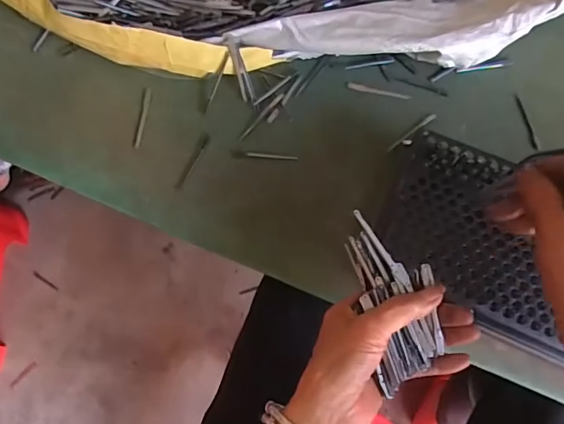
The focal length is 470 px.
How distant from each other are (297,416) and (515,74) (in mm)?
436

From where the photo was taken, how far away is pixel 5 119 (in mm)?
505

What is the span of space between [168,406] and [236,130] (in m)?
0.686

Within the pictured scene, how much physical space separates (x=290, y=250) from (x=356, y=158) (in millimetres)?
121

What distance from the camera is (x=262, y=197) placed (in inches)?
18.91

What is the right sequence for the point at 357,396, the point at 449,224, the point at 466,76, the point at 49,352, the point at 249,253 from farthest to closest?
the point at 49,352 > the point at 466,76 > the point at 249,253 > the point at 449,224 > the point at 357,396

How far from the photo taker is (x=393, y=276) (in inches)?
13.73

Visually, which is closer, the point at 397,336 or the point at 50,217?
the point at 397,336

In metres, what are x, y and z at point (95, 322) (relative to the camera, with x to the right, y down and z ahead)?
(-0.411, 0.244, 1.024)

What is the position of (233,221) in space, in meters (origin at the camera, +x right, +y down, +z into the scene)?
(-0.049, 0.010, 0.471)

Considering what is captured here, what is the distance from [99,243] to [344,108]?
0.760 meters

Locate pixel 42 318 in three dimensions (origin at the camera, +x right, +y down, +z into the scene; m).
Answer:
(-0.527, 0.236, 1.022)

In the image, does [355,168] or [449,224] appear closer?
[449,224]

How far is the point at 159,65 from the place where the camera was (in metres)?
0.496

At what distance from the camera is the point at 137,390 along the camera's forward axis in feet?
3.114

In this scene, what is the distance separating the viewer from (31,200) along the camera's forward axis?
1070 mm

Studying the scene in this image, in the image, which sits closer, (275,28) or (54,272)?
(275,28)

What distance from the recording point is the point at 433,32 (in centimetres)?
47.1

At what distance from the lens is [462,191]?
407mm

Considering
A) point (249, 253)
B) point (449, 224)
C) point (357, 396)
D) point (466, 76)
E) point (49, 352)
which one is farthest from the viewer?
point (49, 352)

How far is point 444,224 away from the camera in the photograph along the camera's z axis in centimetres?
39.9

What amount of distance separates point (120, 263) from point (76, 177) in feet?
2.034
